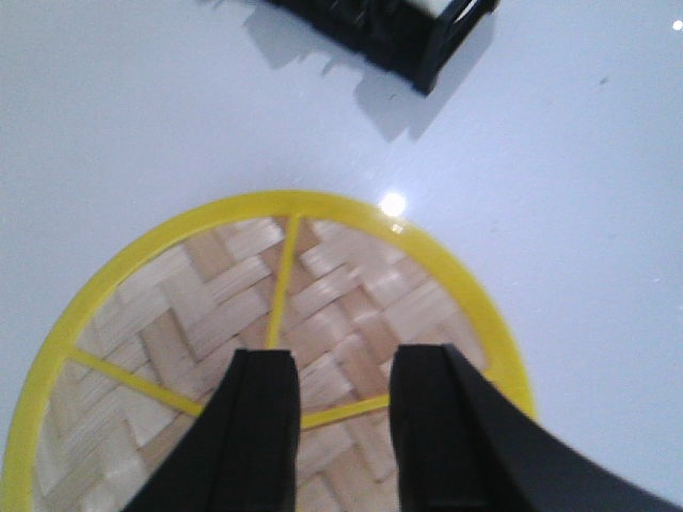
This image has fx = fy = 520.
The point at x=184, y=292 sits 0.22 metres from the camera.
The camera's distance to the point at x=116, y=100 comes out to 0.43 metres.
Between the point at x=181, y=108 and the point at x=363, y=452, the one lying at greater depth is the point at x=181, y=108.
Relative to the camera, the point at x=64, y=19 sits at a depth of 0.46 metres.
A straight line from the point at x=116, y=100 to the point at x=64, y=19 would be 0.10 metres long.
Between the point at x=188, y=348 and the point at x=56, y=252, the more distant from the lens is the point at x=56, y=252.
